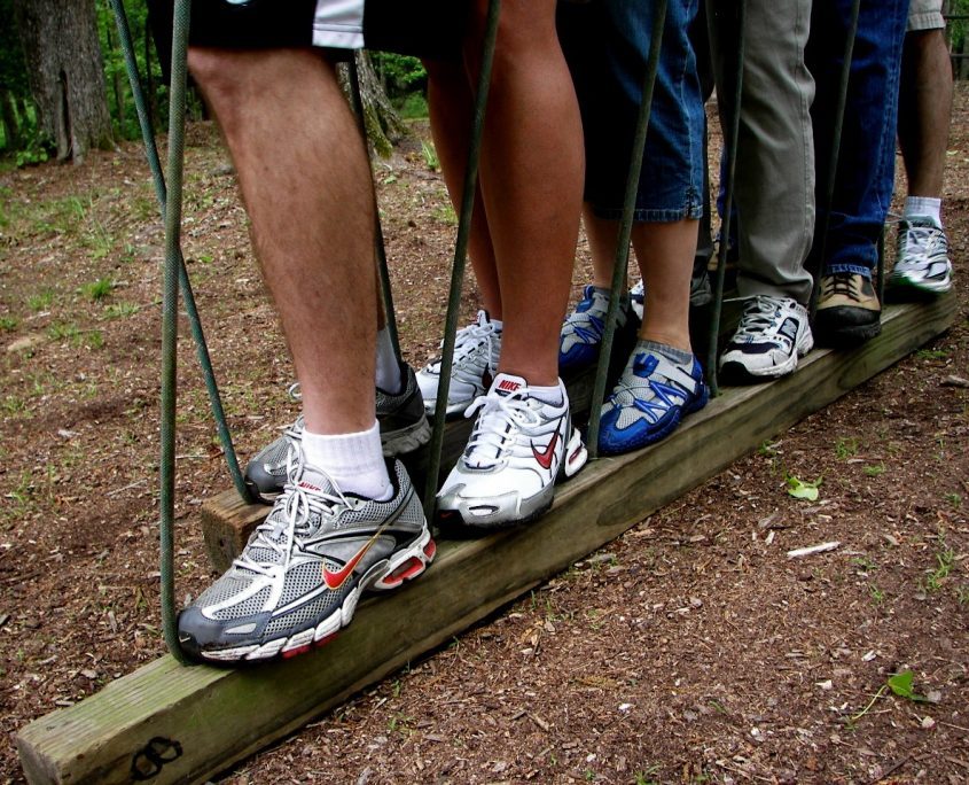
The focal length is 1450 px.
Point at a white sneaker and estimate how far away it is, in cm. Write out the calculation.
Position in the image: (510, 458)
Edges: (463, 526), (562, 385)
Span in pixels = √((562 - 463)² + (526 - 385)²) = 172 px
Actual span ≈ 18.6 cm
Depth = focal length × actual span / span in pixels = 1450 × 18.6 / 172 = 156.8 cm
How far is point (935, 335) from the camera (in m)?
2.264
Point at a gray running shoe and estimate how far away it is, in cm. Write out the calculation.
Position in the image: (309, 569)
Edges: (187, 652), (414, 494)
Span in pixels = √((414 - 187)² + (652 - 494)²) = 277 px
Actual span ≈ 26.6 cm
Depth = focal length × actual span / span in pixels = 1450 × 26.6 / 277 = 139.2 cm
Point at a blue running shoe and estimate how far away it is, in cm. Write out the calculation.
Position in the image: (649, 401)
Edges: (599, 450), (695, 357)
Span in pixels = √((695 - 599)² + (450 - 357)²) = 134 px
Actual span ≈ 16.1 cm
Depth = focal length × actual span / span in pixels = 1450 × 16.1 / 134 = 174.2 cm
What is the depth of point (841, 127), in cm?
199.2
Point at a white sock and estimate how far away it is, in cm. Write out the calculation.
Position in the image: (351, 461)
Edges: (303, 433), (392, 487)
Span in pixels = √((392 - 303)² + (487 - 433)²) = 104 px
Actual span ≈ 10.2 cm
Depth = focal length × actual span / span in pixels = 1450 × 10.2 / 104 = 142.2 cm
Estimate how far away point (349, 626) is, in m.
1.430
